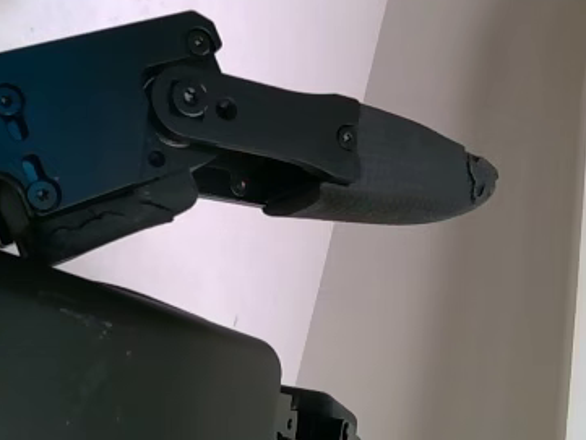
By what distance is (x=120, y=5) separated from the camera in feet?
0.917

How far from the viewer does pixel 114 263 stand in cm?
29.4

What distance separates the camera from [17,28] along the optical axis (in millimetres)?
225

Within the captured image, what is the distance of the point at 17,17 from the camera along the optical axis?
0.225 metres

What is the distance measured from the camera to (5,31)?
22.1 cm
